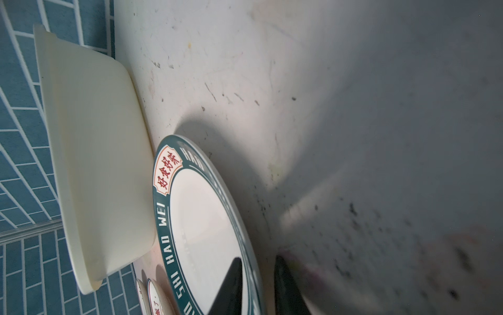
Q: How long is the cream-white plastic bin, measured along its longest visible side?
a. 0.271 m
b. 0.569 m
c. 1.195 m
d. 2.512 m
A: a.
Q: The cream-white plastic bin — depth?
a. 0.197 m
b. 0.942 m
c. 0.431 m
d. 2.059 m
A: a.
